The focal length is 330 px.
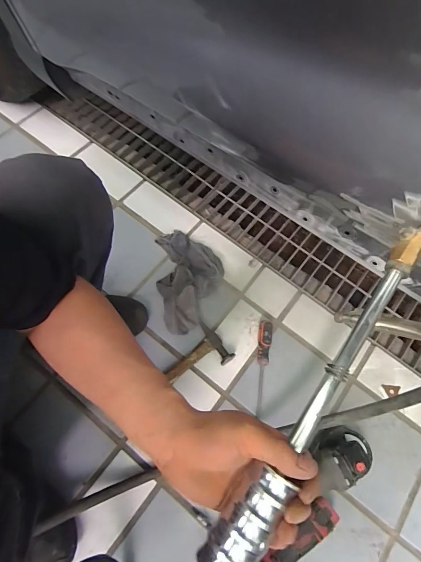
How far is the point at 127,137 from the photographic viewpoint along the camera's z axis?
98.6cm

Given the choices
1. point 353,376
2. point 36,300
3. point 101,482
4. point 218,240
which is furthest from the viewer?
point 218,240

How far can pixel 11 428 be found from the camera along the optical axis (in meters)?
0.67

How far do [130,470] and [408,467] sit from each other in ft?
1.94

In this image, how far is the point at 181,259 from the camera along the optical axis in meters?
0.82

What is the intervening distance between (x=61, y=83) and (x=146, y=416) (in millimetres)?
691

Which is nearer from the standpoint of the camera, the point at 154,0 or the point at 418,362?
the point at 418,362

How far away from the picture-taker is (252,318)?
2.627 ft

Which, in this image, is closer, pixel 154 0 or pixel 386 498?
pixel 386 498

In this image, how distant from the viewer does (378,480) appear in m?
0.70

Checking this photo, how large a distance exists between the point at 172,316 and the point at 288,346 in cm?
28.1

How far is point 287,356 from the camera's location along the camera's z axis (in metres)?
0.77

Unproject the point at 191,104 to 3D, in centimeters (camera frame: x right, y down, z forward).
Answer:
(-2.6, -23.4, 43.9)

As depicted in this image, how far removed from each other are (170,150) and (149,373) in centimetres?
78.4

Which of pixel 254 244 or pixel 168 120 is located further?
pixel 254 244

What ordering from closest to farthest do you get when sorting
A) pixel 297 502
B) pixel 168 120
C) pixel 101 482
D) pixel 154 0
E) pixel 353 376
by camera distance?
1. pixel 297 502
2. pixel 168 120
3. pixel 101 482
4. pixel 353 376
5. pixel 154 0

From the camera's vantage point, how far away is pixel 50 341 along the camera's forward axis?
36.4 cm

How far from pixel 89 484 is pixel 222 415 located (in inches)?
20.16

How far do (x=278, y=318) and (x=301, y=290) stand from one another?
0.10 meters

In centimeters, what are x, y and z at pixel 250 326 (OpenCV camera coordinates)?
(9.6, 10.9, 79.5)

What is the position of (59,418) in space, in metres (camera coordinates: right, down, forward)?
(-0.319, 0.291, 0.699)

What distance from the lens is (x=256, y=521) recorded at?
27.2cm

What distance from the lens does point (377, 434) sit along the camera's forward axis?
28.52 inches
